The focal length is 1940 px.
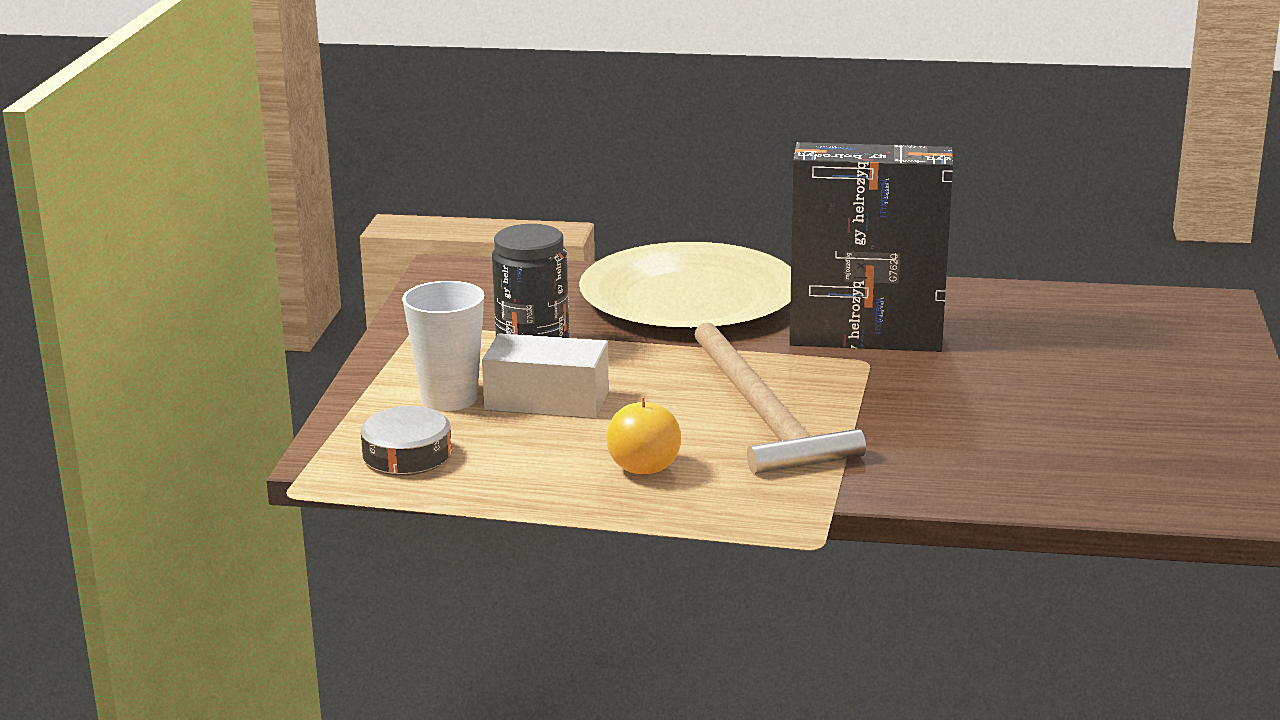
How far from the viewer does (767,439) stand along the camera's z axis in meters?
1.878

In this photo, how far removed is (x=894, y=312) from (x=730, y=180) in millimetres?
3273

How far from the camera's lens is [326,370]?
13.829 feet

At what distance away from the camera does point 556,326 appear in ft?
6.639

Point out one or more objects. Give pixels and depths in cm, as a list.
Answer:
- plate (688, 284): 222.3 cm
- block (546, 375): 191.1 cm

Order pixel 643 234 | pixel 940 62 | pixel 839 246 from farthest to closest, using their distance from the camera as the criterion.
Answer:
pixel 940 62 > pixel 643 234 > pixel 839 246

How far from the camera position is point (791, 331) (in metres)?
2.069

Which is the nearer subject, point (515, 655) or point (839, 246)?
point (839, 246)

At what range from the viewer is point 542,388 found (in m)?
1.918

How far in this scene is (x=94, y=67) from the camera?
1823 millimetres

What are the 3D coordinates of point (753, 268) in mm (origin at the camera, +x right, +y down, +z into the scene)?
(131, -106, 2244)

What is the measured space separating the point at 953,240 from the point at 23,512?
2.368 meters

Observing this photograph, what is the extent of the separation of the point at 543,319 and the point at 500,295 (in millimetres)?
51

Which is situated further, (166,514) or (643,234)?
(643,234)

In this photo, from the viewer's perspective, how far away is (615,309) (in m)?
2.135

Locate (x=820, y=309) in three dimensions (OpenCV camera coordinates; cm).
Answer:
(19.1, -5.4, 205.4)

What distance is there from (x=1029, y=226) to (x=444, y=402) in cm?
325.8

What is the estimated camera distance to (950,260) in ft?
15.567
